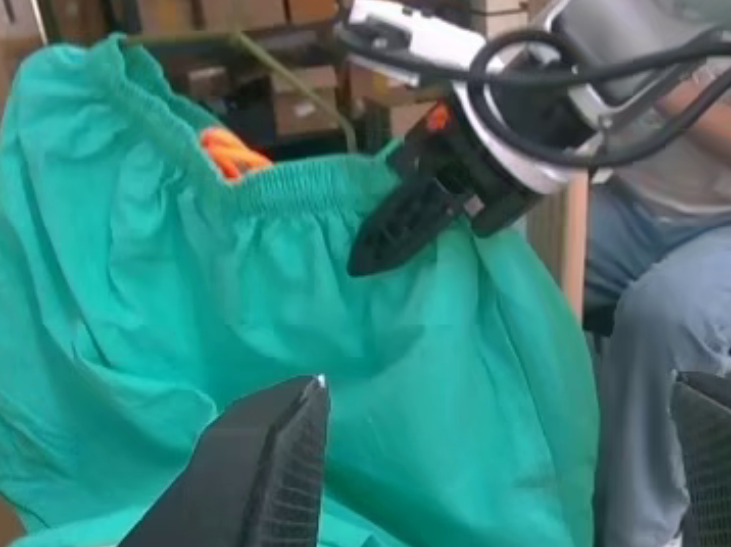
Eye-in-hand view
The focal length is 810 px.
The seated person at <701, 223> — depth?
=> Around 116.4 cm.
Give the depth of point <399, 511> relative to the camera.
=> 40.6 cm from the camera.
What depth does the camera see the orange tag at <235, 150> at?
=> Estimated at 42.9 cm.
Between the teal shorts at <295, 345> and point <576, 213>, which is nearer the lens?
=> The teal shorts at <295, 345> is nearer the lens.
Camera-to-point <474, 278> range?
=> Roughly 38.0 cm.
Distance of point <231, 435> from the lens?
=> The camera is 8.3 cm from point <231, 435>.
